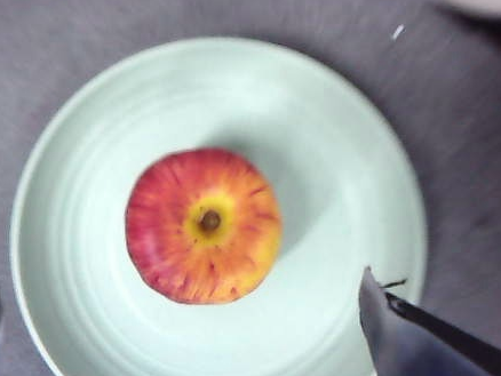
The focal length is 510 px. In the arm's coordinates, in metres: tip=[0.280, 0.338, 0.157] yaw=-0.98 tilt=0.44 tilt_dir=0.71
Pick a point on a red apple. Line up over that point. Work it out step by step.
Red apple: at (204, 224)
Going straight down, the gripper lands at: (194, 273)
Error right in the picture: about 0.003 m
Error up in the picture: about 0.019 m
Picture right, in the arm's axes = (cos(yaw), sin(yaw)) = (cos(-0.98), sin(-0.98)) = (0.557, -0.830)
Picture up, in the arm's axes = (-sin(yaw), cos(yaw)) = (0.830, 0.557)
Move = error right * picture right + error up * picture up = 0.003 * (0.557, -0.830) + 0.019 * (0.830, 0.557) = (0.017, 0.008) m
Goal = tip + move = (0.280, 0.338) + (0.017, 0.008) = (0.297, 0.346) m
Length of the move = sqrt(0.017^2 + 0.008^2) = 0.019 m
Lined up already (within 0.02 m)? 0.019 < 0.02, so yes
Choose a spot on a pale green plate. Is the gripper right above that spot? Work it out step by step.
Pale green plate: at (98, 151)
Going straight down, the gripper lands at: (194, 273)
Error right in the picture: about -0.053 m
Error up in the picture: about 0.057 m
Picture right, in the arm's axes = (cos(yaw), sin(yaw)) = (cos(-0.98), sin(-0.98)) = (0.557, -0.830)
Picture up, in the arm's axes = (-sin(yaw), cos(yaw)) = (0.830, 0.557)
Move = error right * picture right + error up * picture up = -0.053 * (0.557, -0.830) + 0.057 * (0.830, 0.557) = (0.018, 0.076) m
Goal = tip + move = (0.280, 0.338) + (0.018, 0.076) = (0.298, 0.414) m
Length of the move = sqrt(0.018^2 + 0.076^2) = 0.078 m
Lined up (within 0.02 m)? 0.078 >= 0.02, so no
